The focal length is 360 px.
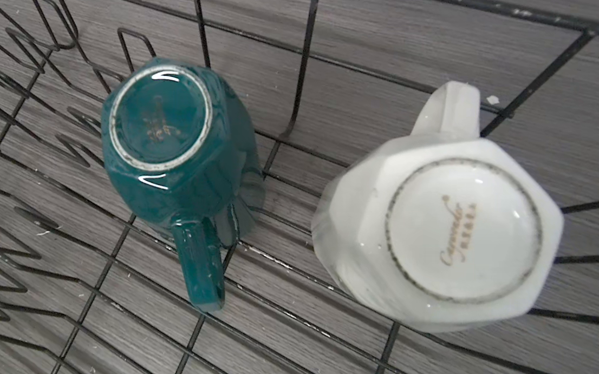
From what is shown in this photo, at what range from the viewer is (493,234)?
0.480 feet

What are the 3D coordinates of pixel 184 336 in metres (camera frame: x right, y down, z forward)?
(-0.083, 0.102, 0.251)

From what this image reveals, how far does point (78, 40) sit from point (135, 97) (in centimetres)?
23.9

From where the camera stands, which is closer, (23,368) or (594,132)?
(23,368)

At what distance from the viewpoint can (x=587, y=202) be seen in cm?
30.0

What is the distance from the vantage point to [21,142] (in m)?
0.282

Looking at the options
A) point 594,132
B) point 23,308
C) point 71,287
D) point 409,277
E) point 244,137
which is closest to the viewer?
point 409,277

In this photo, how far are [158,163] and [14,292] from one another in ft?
0.713

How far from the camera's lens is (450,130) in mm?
180

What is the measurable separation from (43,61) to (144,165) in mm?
237

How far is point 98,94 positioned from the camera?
299 millimetres

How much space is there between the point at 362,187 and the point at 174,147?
0.251 feet

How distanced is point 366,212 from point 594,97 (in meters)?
0.254

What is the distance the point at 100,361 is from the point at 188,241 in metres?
0.153

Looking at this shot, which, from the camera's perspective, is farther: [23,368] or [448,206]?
[23,368]

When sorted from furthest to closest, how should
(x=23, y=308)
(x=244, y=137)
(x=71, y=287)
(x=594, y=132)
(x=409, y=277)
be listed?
1. (x=594, y=132)
2. (x=71, y=287)
3. (x=23, y=308)
4. (x=244, y=137)
5. (x=409, y=277)

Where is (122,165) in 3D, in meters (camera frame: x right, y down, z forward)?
(-0.077, -0.009, 0.144)

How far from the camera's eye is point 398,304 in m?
0.145

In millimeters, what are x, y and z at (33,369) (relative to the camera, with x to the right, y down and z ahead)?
(-202, 134, 234)

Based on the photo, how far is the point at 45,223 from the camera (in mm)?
262

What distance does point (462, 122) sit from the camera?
18.5cm

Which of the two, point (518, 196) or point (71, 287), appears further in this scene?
point (71, 287)

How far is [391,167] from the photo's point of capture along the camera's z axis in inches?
5.84
